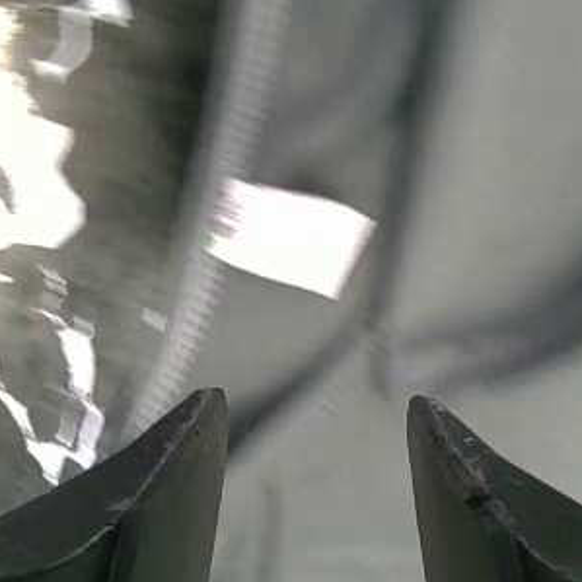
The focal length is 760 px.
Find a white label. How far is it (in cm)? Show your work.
Position in the image: (304, 240)
Opposite edges: (218, 215), (357, 257)
Size in the image = sqrt((357 - 218)^2 + (257 - 215)^2) = 145 px
Actual size ≈ 3.7 cm
Distance = focal length * actual size / size in the image = 760 * 3.7 / 145 = 19.4 cm
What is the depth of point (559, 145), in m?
0.196
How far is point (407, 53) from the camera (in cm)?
17.9
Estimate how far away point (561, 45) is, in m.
0.185
